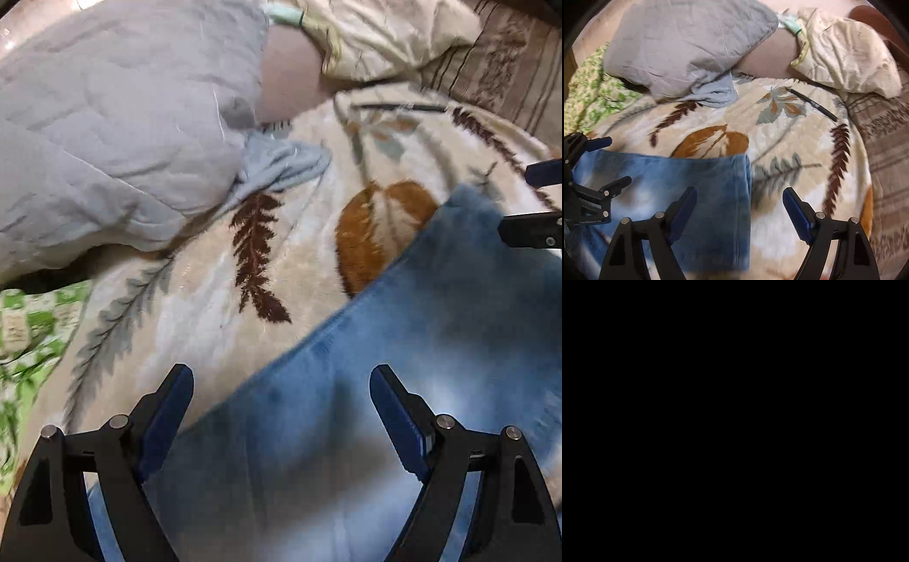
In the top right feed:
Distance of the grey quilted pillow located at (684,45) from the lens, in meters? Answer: about 0.182 m
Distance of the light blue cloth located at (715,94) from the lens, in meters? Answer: about 0.264 m
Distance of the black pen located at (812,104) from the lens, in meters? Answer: about 0.266 m
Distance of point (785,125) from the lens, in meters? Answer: about 0.232 m
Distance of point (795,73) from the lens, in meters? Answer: about 0.311 m
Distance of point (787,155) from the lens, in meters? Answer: about 0.203 m
